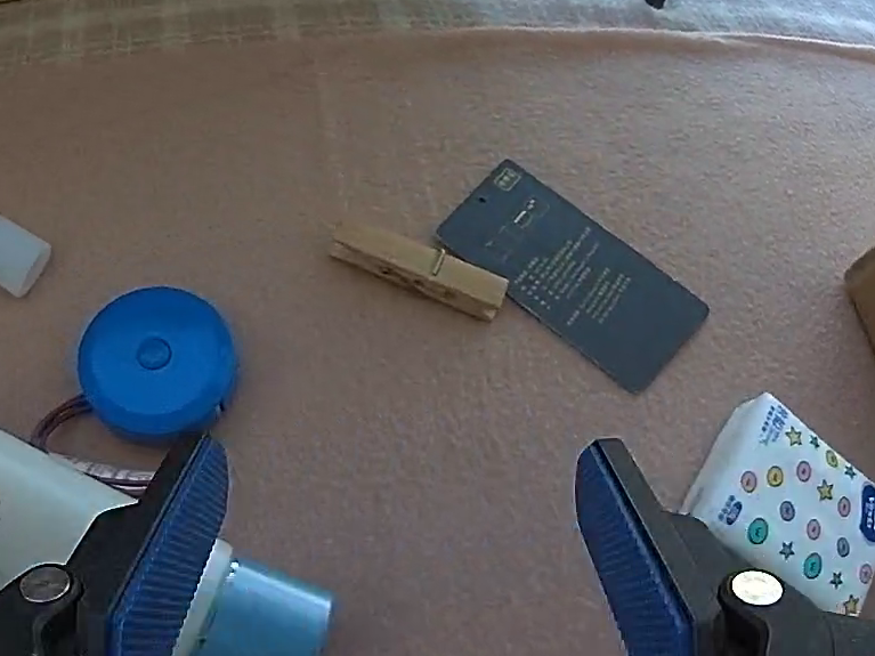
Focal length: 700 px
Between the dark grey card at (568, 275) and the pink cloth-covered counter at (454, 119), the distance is eight centimetres.
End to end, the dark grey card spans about nine centimetres.
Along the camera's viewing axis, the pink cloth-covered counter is twenty-seven centimetres out.
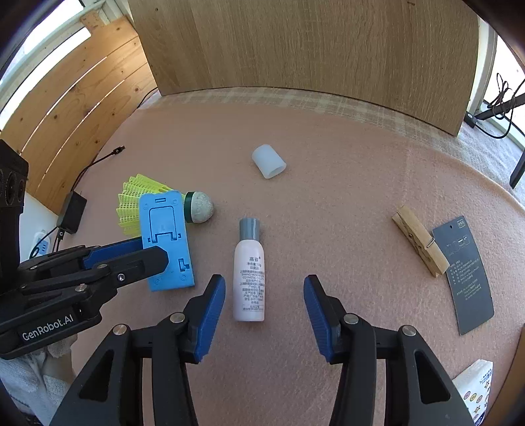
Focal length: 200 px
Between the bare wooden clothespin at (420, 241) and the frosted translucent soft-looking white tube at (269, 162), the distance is fourteen centimetres.
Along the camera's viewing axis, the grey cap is fourteen centimetres out.
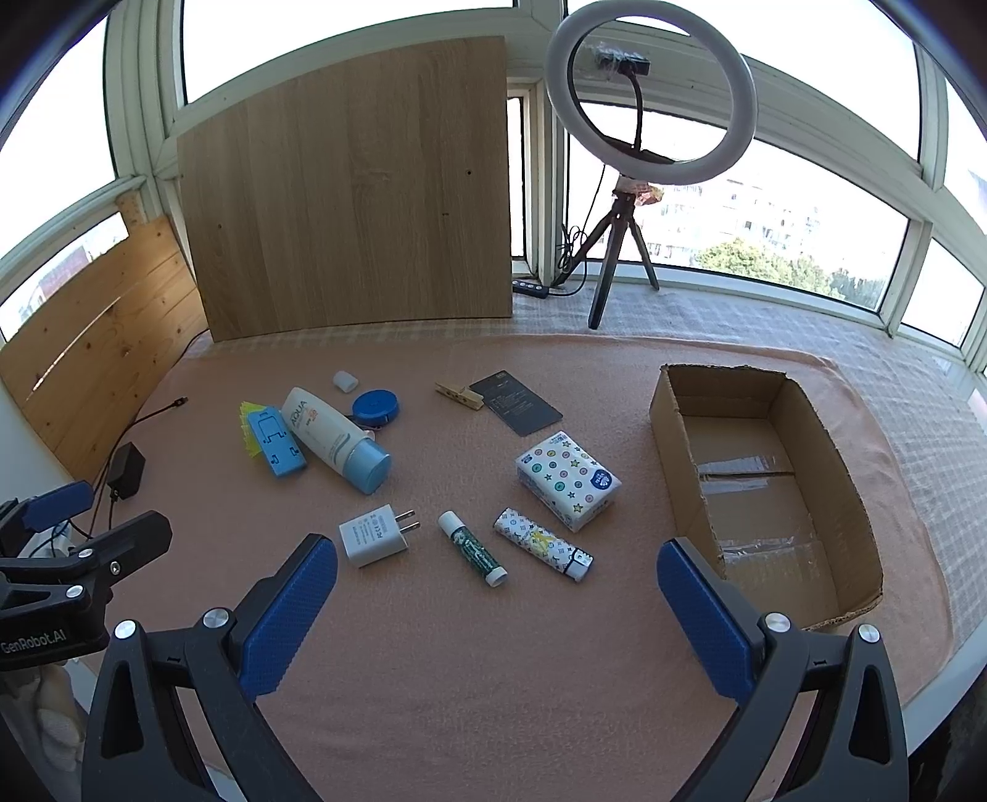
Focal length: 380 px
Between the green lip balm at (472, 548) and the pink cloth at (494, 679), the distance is ten centimetres.
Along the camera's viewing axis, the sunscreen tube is thirty-three centimetres out.
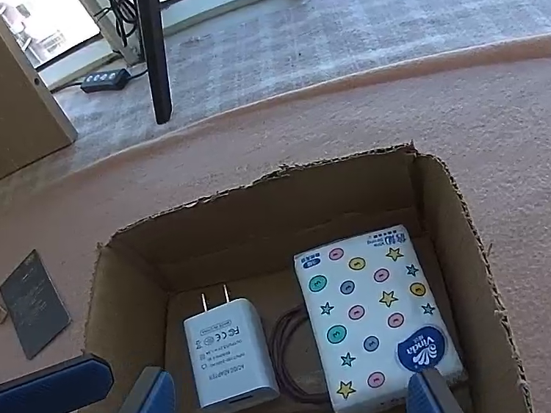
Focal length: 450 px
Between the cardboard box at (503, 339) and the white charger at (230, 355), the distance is twelve centimetres.
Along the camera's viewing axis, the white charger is twenty centimetres out.
